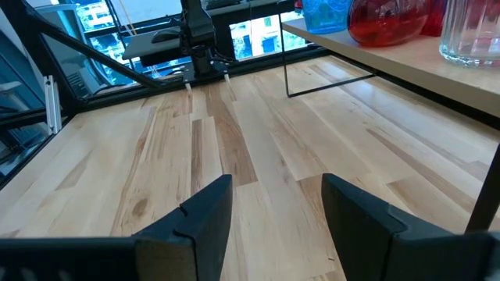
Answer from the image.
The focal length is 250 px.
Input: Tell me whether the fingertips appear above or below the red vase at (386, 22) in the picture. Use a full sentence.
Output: In the picture, the fingertips are below the red vase at (386, 22).
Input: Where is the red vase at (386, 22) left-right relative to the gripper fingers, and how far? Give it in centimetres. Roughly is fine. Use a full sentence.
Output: The lateral shift required before the jaws line up with the red vase at (386, 22) is 10 cm right.
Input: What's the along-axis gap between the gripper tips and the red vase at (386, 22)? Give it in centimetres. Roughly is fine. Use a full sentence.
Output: Along the gripper's pointing direction, the red vase at (386, 22) lies ahead of the fingertips by 14 cm.
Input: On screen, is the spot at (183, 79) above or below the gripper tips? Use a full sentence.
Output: The spot at (183, 79) appears above the gripper tips in the photo.
